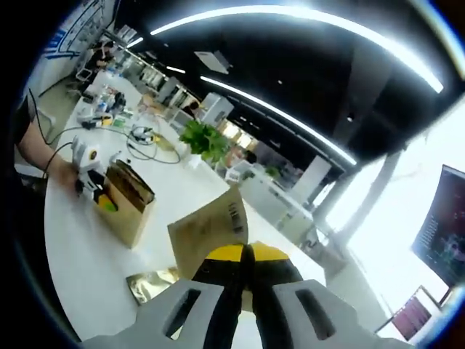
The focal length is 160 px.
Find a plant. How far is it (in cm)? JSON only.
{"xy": [207, 143], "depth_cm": 94.4}
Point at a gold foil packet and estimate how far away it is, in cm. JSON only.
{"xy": [146, 285], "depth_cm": 20.8}
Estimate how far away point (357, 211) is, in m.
2.202
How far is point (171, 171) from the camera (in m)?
0.769
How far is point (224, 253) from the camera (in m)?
0.099
